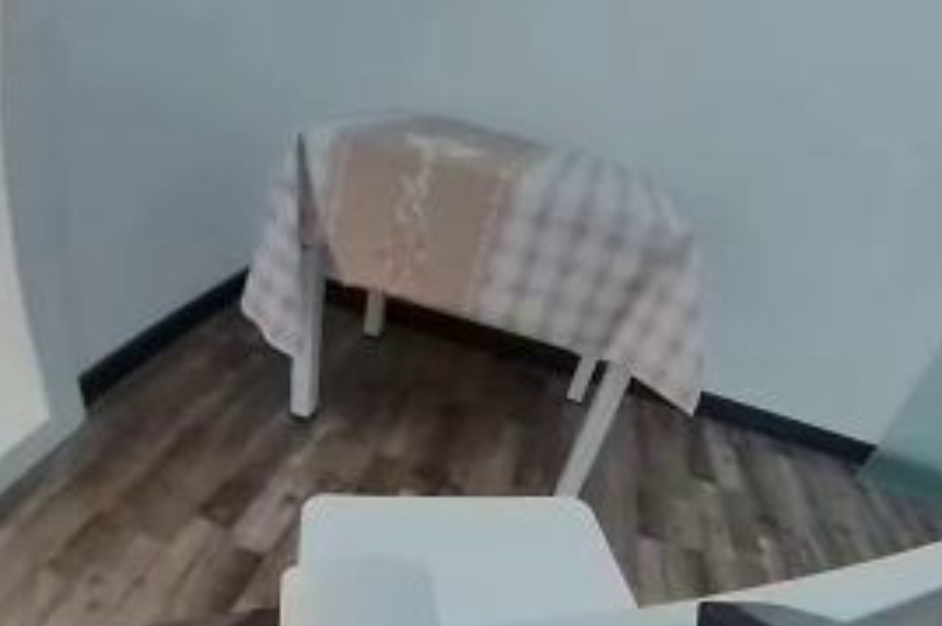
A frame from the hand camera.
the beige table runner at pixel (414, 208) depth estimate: 981 millimetres.
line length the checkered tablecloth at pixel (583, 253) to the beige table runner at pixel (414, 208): 331 millimetres.
